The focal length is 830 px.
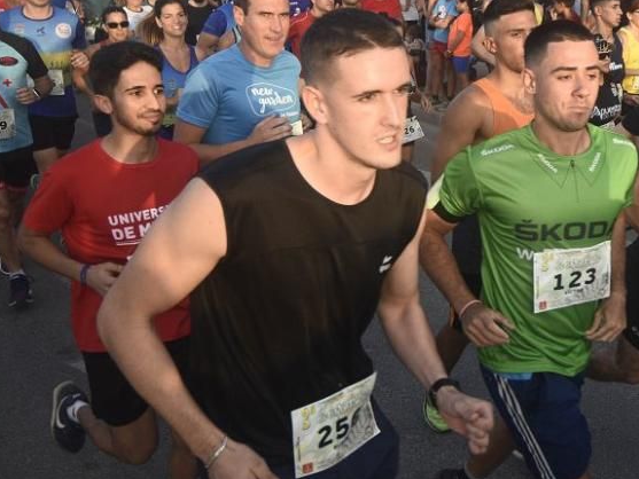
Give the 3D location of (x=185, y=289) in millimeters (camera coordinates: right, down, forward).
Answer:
(-295, 109, 1820)

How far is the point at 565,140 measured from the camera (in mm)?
2751

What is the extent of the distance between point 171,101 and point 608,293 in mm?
3729

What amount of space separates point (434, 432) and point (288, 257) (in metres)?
2.27

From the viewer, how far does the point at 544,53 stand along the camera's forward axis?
277 centimetres

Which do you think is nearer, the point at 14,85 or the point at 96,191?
the point at 96,191

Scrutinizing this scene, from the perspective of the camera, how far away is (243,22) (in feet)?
13.7

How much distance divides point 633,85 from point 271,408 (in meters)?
6.72

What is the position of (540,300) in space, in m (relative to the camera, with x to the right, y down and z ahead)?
(0.69, 0.19, 2.67)

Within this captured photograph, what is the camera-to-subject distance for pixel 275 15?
4111 millimetres

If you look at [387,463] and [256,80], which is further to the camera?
[256,80]

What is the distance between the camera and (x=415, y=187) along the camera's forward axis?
84.6 inches

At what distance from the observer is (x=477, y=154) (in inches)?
108

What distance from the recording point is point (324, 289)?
1.99 m

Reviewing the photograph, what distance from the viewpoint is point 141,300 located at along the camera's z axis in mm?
1814

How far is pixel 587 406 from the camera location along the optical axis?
4.17 m

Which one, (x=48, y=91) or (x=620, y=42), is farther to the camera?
(x=620, y=42)

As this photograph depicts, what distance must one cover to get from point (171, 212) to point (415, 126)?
206 inches

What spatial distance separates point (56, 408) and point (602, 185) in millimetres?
2326

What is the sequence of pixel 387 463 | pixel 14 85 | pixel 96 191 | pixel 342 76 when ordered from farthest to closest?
pixel 14 85 → pixel 96 191 → pixel 387 463 → pixel 342 76

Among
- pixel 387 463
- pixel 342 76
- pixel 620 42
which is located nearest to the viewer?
pixel 342 76

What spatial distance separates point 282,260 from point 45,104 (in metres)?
5.01

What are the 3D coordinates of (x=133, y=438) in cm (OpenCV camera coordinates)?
(-71, 76, 317)
